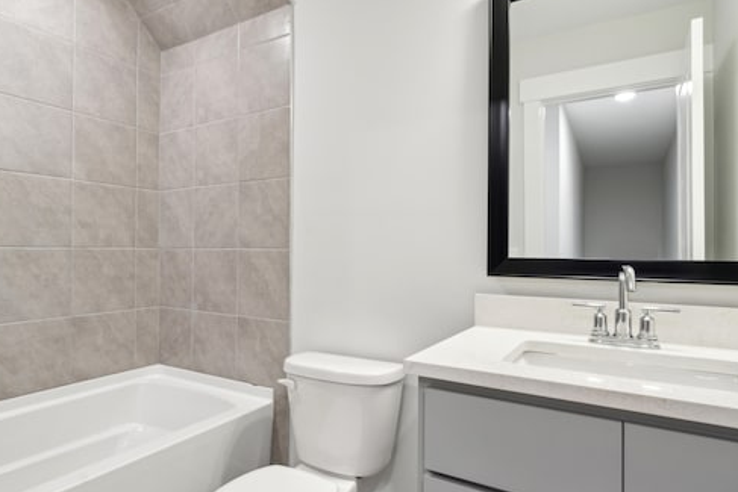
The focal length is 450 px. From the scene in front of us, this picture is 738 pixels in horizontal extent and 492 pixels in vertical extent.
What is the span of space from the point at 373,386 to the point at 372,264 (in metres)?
0.46

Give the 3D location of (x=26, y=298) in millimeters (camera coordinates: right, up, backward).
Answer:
(-1434, -222, -1812)

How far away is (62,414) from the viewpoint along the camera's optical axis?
184cm

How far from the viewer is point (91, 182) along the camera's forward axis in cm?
206

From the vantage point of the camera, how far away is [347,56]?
5.99 feet

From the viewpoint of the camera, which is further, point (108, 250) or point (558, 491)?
point (108, 250)

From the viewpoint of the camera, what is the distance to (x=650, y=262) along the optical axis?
1306mm

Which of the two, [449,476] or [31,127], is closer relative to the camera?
[449,476]

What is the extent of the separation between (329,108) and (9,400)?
69.1 inches

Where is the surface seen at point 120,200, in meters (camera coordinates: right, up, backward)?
(-1.23, 0.22, -2.19)

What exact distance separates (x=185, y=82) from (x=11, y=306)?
4.32ft

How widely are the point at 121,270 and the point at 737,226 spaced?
238 centimetres

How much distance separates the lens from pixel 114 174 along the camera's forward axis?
2160 mm

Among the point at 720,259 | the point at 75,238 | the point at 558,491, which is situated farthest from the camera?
the point at 75,238

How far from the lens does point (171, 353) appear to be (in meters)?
2.31

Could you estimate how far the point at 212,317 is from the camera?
7.07 ft

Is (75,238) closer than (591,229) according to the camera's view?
No

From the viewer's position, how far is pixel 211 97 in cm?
219

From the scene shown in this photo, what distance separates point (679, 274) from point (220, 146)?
1.86m

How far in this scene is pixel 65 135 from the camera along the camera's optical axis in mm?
1959

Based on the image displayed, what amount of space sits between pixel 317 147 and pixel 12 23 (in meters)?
1.33

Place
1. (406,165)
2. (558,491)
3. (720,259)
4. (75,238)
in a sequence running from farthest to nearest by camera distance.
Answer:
(75,238)
(406,165)
(720,259)
(558,491)

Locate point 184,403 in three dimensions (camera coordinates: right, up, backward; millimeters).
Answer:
(-877, -746, -2077)
